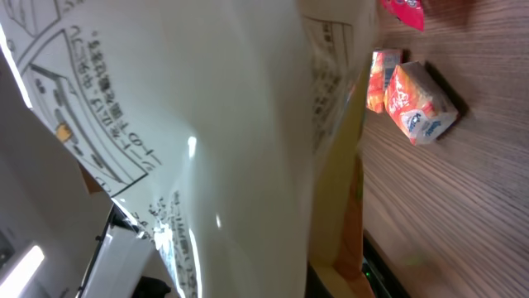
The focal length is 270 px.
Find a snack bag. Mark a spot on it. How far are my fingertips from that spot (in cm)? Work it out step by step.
Where the fingertips would meet: at (261, 247), depth ~ 9.5 cm
Snack bag: at (421, 110), depth ~ 24.6 cm
Ahead = object depth - fingertip depth = 24.6 - 9.5 = 15.1 cm
Right of the fingertips ~ 14.8 cm
Down from the fingertips ~ -7.0 cm
Distance = sqrt(ahead**2 + right**2 + down**2) = sqrt(15.1**2 + 14.8**2 + (-7.0)**2) = 22.3 cm
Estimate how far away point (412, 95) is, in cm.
25.6
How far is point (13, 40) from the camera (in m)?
0.07
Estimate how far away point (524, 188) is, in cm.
19.8
